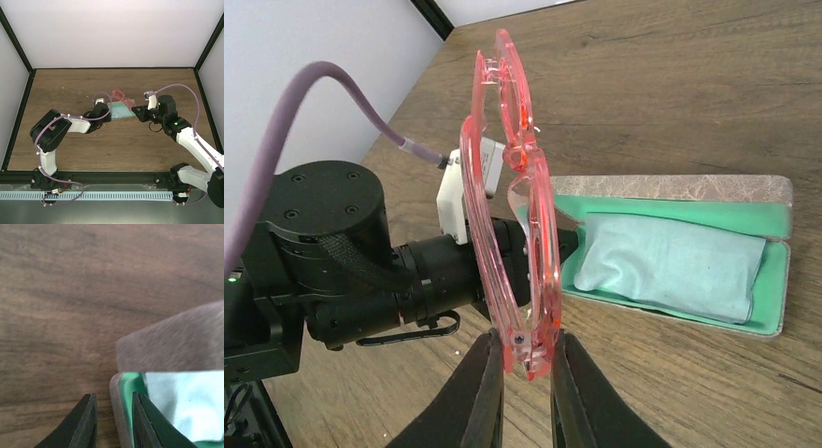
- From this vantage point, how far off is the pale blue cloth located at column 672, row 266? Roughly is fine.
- I'd estimate 273 mm.
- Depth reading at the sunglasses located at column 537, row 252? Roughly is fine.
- Maybe 124 mm.
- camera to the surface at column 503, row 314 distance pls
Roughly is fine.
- About 102 mm from the camera.
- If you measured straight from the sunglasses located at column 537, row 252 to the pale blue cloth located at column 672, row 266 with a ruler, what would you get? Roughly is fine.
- ~186 mm
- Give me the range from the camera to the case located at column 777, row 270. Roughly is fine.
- It's roughly 234 mm from the lens.
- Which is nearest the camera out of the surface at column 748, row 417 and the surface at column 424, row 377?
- The surface at column 748, row 417 is closest.
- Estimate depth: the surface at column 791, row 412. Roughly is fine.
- The depth is 209 mm.
